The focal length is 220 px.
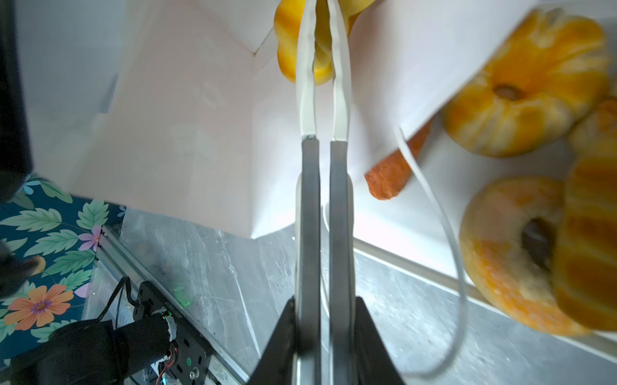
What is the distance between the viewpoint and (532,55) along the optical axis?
0.460ft

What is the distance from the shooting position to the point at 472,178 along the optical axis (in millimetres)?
184

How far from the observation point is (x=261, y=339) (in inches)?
10.83

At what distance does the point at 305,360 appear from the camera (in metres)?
0.071

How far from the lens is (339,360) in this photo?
2.77 inches

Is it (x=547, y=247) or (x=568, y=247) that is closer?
(x=568, y=247)

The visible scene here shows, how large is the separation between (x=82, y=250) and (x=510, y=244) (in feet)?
2.474

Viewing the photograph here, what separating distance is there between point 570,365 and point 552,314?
6.2cm

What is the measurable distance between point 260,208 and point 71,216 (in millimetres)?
556

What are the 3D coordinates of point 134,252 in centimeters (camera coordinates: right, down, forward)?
(-37.8, 12.4, 43.1)

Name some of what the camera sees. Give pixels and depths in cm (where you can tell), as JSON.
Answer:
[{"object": "ring bagel", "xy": [501, 253]}, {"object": "white tray", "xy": [400, 240], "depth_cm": 20.6}, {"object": "bundt bun", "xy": [527, 83], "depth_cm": 14.5}, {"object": "white cord handle", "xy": [447, 233]}]

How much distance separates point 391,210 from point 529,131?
112 millimetres

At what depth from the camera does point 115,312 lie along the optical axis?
435 mm

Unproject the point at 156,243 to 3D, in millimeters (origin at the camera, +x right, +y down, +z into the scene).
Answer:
(-310, 100, 400)

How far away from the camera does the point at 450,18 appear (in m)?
0.093

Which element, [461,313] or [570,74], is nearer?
[570,74]

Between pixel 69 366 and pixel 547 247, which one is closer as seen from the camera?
pixel 547 247

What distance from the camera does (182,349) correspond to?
32.5cm
